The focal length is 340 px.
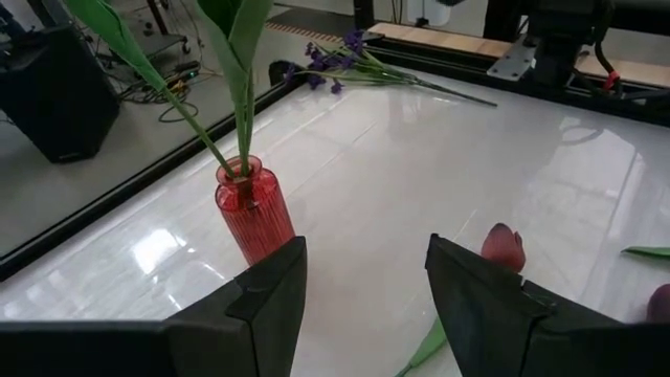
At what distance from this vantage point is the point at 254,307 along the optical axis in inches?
2.46

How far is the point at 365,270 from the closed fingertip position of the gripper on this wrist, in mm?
243

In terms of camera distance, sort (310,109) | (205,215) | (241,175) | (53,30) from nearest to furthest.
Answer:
(241,175), (205,215), (310,109), (53,30)

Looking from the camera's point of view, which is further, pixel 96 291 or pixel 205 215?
pixel 205 215

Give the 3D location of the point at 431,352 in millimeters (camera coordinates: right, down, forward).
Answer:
(78, 134, 281)

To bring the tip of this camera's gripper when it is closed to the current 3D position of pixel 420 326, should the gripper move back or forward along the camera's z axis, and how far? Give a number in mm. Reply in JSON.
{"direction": "forward", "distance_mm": 189}

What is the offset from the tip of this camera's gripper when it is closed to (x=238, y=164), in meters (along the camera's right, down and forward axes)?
(-0.087, -0.040, 0.151)

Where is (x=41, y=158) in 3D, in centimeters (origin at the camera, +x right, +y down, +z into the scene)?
(-193.7, -21.5, 218.9)

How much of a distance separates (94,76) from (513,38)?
2.596 metres

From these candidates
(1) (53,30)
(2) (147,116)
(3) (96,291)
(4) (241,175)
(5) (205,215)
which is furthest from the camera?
(2) (147,116)

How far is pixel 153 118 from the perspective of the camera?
7.939ft

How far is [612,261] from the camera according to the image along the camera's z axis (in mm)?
325

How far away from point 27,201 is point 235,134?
209.0 centimetres

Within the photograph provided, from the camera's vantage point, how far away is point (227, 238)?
390mm

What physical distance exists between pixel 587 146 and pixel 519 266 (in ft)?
0.825

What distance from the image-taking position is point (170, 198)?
44.7 cm

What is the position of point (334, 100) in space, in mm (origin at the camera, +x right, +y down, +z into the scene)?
(-6, -158, 587)

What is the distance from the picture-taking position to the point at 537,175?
1.363ft

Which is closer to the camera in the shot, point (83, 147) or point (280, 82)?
point (280, 82)

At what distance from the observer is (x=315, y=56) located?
65.0 centimetres

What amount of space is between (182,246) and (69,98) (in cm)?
229.1

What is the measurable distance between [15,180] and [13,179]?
1.5 centimetres

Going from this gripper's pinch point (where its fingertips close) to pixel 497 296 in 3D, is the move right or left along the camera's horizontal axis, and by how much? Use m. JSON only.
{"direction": "right", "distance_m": 0.022}

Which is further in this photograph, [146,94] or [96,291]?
[146,94]

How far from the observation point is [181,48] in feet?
10.050

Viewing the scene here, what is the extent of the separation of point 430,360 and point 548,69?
456 mm

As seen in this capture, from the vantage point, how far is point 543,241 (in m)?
0.347
